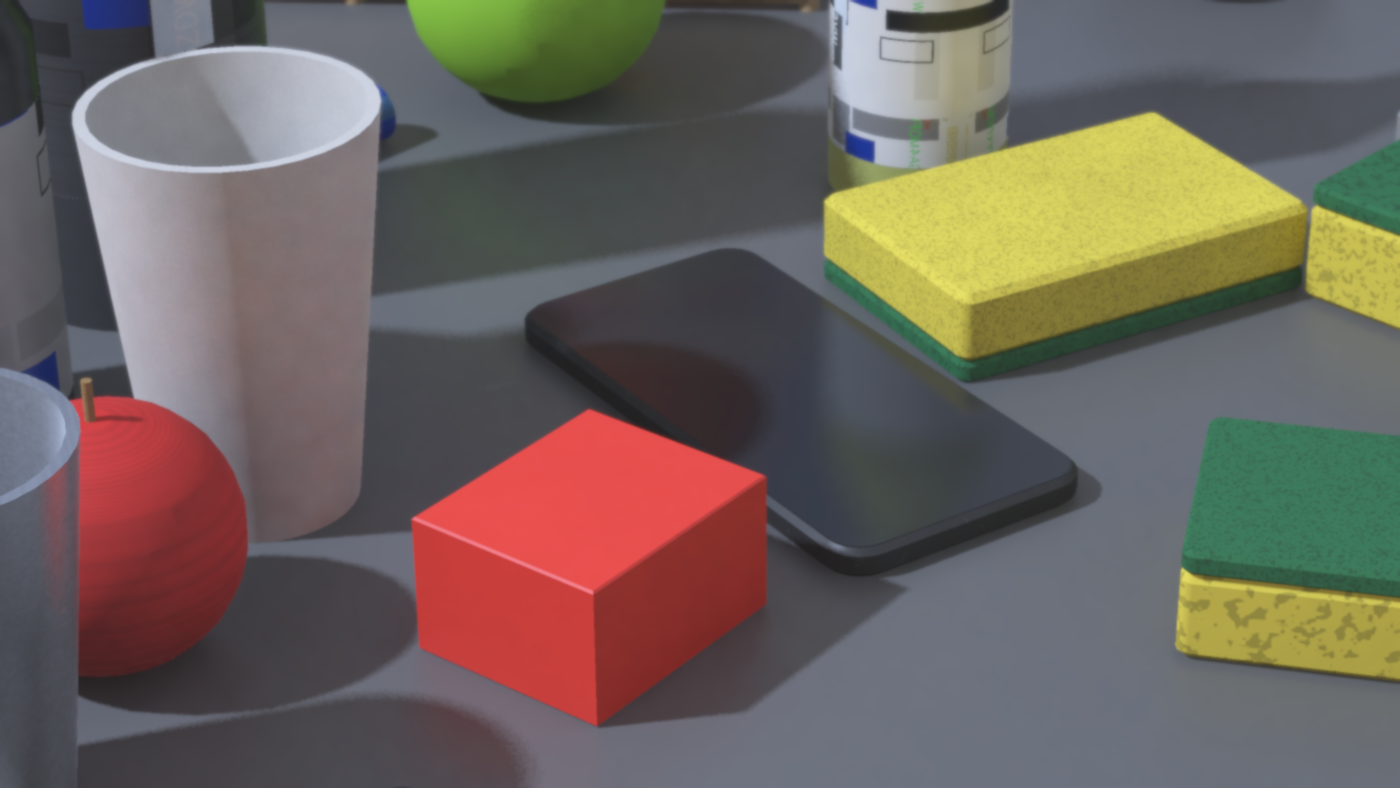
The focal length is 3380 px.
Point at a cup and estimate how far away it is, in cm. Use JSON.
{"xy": [244, 260], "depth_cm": 78.6}
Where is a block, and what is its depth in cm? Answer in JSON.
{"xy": [591, 564], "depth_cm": 75.4}
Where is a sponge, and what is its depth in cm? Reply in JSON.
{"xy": [1062, 245], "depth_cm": 91.4}
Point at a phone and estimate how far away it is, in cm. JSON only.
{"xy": [803, 408], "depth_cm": 87.3}
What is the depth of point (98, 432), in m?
0.758
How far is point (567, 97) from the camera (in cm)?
104.9
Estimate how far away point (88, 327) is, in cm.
93.2
